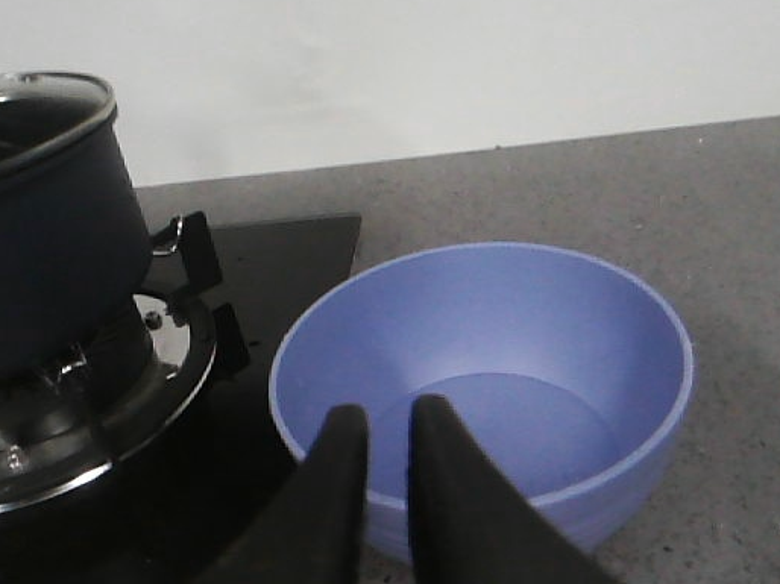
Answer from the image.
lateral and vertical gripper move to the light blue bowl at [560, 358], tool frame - Right by 0.08 metres, then down by 0.09 metres.
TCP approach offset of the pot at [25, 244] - 0.17 metres.
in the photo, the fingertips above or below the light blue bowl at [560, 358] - Below.
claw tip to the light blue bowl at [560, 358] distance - 0.23 metres.
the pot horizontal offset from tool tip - Left by 0.14 metres.
